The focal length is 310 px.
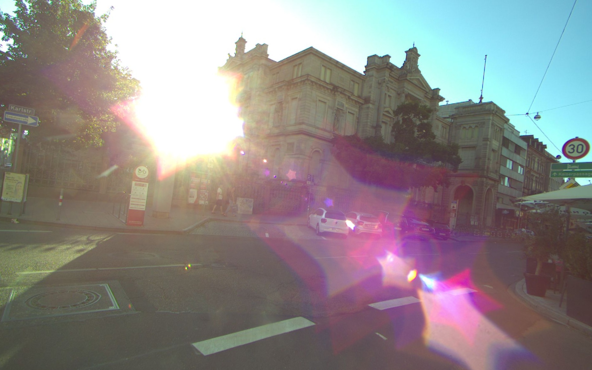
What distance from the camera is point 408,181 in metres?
27.0

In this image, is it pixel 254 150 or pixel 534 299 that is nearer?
pixel 534 299

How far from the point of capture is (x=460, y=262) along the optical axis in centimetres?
1349

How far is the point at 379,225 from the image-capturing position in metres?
18.7

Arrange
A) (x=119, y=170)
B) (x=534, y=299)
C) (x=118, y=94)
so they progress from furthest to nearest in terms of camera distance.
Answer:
(x=119, y=170), (x=118, y=94), (x=534, y=299)

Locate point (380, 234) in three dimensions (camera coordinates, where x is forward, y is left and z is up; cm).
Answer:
(1856, -501, -281)

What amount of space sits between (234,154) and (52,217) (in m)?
30.1

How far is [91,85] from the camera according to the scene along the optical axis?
50.5 ft

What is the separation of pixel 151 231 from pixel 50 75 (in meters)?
9.80

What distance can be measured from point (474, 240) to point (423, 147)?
29.4 feet

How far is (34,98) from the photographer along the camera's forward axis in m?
14.5

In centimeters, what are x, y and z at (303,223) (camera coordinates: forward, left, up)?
(2068, -52, -248)

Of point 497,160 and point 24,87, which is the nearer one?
point 24,87

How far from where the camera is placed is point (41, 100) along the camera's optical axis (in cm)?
1451

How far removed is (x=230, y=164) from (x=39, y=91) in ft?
83.8

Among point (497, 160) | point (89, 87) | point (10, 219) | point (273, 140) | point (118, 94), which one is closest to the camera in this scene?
point (10, 219)

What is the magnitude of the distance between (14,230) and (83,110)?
353 inches

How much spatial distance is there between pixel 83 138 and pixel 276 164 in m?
21.0

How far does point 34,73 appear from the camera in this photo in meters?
14.1

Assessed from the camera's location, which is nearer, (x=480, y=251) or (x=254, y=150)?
(x=480, y=251)

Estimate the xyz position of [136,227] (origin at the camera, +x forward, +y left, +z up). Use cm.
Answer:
(1068, 545, -140)

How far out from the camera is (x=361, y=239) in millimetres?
18338

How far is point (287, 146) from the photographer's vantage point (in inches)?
1332
